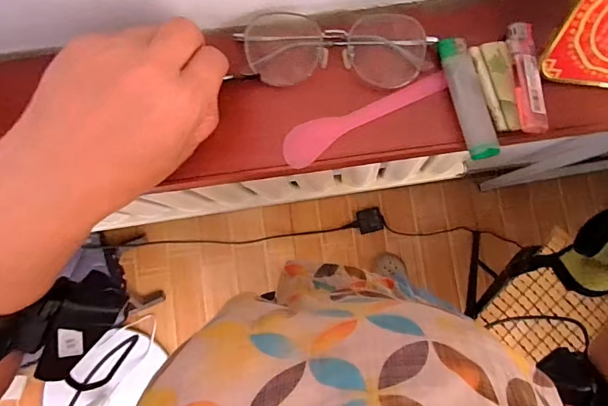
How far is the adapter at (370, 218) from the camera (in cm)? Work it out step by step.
Edges: (356, 223), (384, 217)
True size: about 9.3 cm
Size in pixels = sqrt((384 - 356)^2 + (223 - 217)^2) = 29 px
Focal length: about 400 px
Distance from the camera = focal length * true size / size in pixels = 400 * 9.3 / 29 = 128.3 cm
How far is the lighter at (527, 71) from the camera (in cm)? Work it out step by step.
Edges: (517, 22), (536, 134)
True size: about 7.7 cm
Size in pixels = sqrt((536 - 517)^2 + (134 - 22)^2) = 114 px
Distance from the camera = focal length * true size / size in pixels = 400 * 7.7 / 114 = 27.0 cm
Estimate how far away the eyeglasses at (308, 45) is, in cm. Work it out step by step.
Edges: (234, 36), (436, 41)
True size: about 14.0 cm
Size in pixels = sqrt((436 - 234)^2 + (41 - 36)^2) = 202 px
Distance from the camera = focal length * true size / size in pixels = 400 * 14.0 / 202 = 27.7 cm
